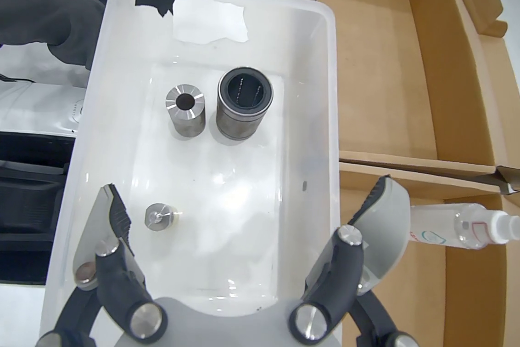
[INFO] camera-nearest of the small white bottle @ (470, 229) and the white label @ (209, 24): small white bottle
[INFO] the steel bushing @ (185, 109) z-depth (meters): 0.225
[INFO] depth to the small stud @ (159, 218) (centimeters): 19.6
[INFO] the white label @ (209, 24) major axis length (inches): 2.8
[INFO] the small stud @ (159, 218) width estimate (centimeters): 2.7
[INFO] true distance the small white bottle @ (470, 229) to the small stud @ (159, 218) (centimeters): 26.4
